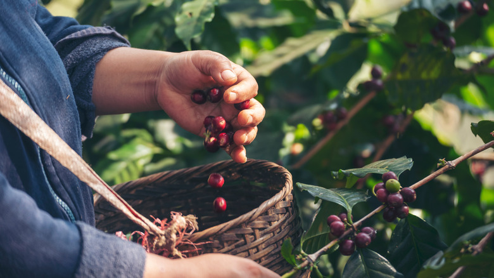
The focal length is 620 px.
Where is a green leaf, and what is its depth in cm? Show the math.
Location: (289, 52)
Edge pixels: (248, 71), (338, 29)
Apparent span = √((338 - 248)² + (71 - 29)²) = 99 px
True span ≈ 16.9 cm
Depth = focal length · true span / apparent span = 620 · 16.9 / 99 = 105.8 cm
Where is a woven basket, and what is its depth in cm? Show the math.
Location: (214, 226)
Edge pixels: (96, 195), (299, 220)
Apparent span = √((299 - 96)² + (220 - 195)²) = 205 px
True span ≈ 24.9 cm
Depth = focal length · true span / apparent span = 620 · 24.9 / 205 = 75.3 cm
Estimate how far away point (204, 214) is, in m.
0.801
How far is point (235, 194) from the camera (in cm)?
79.4
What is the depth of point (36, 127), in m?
0.566
